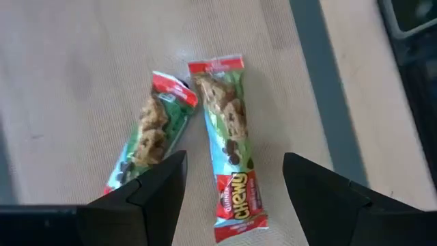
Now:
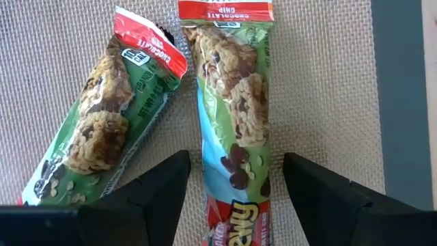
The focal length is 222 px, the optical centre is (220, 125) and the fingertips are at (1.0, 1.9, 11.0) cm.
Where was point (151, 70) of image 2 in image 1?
[177, 103]
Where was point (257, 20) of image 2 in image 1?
[234, 69]
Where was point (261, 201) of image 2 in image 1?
[248, 171]
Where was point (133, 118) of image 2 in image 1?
[169, 132]
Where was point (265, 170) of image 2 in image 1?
[248, 152]
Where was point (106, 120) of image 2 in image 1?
[154, 134]
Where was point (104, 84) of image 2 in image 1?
[151, 114]
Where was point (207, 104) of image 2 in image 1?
[211, 119]
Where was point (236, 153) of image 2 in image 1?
[230, 144]
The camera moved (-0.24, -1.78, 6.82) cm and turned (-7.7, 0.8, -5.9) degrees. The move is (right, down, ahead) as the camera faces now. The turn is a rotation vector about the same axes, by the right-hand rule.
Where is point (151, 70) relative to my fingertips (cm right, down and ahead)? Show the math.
Match in image 1: (177, 103)
Lens distortion: small
Corrected for the turn = (177, 103) rotated by (7.7, -0.8, 5.9) degrees = (177, 68)
Shift in x = 177 - 151 = 26 px
Pixels from centre = 177 - 220 = -43 px
Depth = (focal length * move right - pixels from centre * move ahead) / shift = (222 * (-0.24) - (-43) * 6.82) / 26 = (-53.28 - (-293.26)) / 26 = 239.98 / 26 = 9.2 cm
Right of the camera = (x - centre x) * depth / focal length = (151 - 220) * 9.2 / 222 = -2.9 cm
Down from the camera = (y - centre y) * depth / focal length = (70 - 125) * 9.2 / 222 = -2.3 cm
Offset = (right, down, depth) - fingertips = (-2.9, -2.3, 9.2) - (1.0, 1.9, 11.0) = (-3.9, -4.2, -1.8) cm
Between the fingers? no
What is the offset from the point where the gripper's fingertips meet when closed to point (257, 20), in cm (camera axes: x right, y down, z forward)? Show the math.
Match in image 1: (234, 69)
Lens distortion: small
Corrected for the turn = (234, 69) rotated by (7.7, -0.8, 5.9) degrees = (239, 38)
Shift in x = 239 - 257 = -18 px
Pixels from centre = 239 - 220 = 19 px
Depth = (focal length * move right - pixels from centre * move ahead) / shift = (222 * (-0.24) - 19 * 6.82) / (-18) = (-53.28 - 129.58) / (-18) = -182.86 / (-18) = 10.2 cm
Right of the camera = (x - centre x) * depth / focal length = (257 - 220) * 10.2 / 222 = 1.7 cm
Down from the camera = (y - centre y) * depth / focal length = (20 - 125) * 10.2 / 222 = -4.8 cm
Offset = (right, down, depth) - fingertips = (1.7, -4.8, 10.2) - (1.0, 1.9, 11.0) = (0.7, -6.7, -0.8) cm
Between the fingers? no
